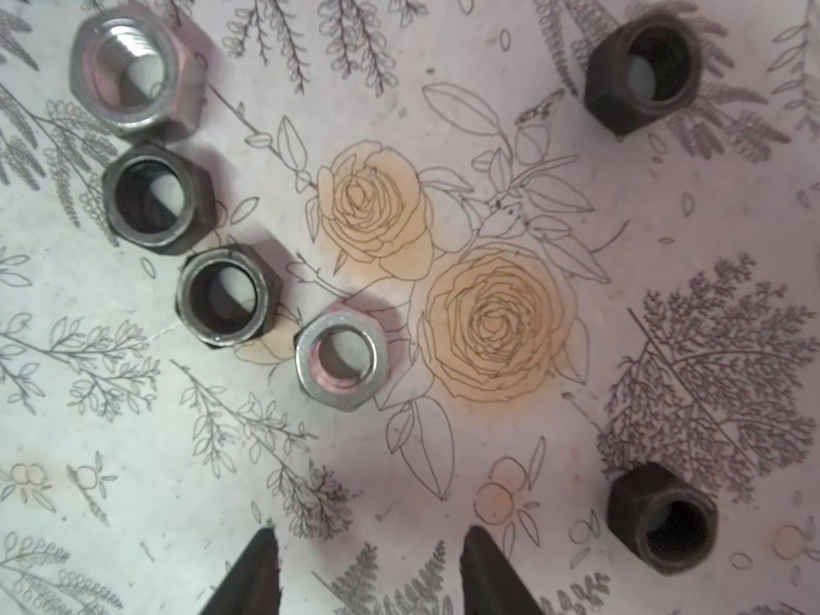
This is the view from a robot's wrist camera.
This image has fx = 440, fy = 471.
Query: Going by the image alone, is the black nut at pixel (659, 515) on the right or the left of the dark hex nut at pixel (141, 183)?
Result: right
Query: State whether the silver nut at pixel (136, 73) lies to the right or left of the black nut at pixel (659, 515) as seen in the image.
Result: left
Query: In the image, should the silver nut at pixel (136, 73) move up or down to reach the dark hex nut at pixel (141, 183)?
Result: down
